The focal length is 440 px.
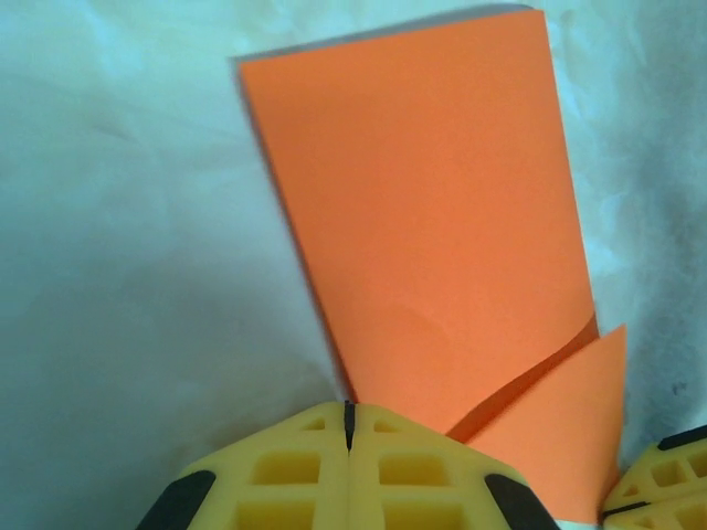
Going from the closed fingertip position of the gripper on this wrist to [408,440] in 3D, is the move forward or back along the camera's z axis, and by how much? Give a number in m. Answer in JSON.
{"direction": "back", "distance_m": 0.020}

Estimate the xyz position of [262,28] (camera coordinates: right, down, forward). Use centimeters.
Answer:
(-1.6, -4.6, 8.2)

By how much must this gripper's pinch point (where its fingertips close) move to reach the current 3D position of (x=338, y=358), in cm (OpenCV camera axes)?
(-0.2, -1.5, 0.2)

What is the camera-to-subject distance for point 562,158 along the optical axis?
138 millimetres

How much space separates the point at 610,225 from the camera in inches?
6.17

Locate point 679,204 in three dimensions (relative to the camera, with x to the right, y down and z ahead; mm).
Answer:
(147, -28, 189)

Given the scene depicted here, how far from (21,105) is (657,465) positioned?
0.222 m

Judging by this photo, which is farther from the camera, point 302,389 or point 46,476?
point 302,389

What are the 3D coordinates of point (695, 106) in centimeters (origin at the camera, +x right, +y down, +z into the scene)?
(15.6, -7.3, 19.3)

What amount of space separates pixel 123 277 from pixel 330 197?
0.141ft

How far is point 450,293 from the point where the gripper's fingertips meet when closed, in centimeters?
4.3

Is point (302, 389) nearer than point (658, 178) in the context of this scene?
Yes

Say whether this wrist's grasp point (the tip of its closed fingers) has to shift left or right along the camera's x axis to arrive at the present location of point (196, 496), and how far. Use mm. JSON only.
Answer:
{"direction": "left", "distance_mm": 21}

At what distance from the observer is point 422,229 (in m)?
0.107

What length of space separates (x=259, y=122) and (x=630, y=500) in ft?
0.600

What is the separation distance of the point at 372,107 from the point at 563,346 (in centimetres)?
10.2

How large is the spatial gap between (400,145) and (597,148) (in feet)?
0.292

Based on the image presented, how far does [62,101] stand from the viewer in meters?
0.066

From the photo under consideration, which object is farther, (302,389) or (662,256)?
(662,256)

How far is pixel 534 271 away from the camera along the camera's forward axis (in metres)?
0.133

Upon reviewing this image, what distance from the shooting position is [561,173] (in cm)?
13.8

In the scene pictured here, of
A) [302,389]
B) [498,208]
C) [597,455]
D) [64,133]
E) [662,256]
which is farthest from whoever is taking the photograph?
[662,256]

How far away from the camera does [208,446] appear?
0.264ft

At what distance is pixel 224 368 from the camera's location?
8.2 cm

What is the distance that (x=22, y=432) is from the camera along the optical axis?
6.5cm

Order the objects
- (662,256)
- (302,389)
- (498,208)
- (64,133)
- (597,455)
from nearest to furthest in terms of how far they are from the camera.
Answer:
(64,133)
(302,389)
(498,208)
(597,455)
(662,256)

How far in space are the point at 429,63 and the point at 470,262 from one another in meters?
0.051
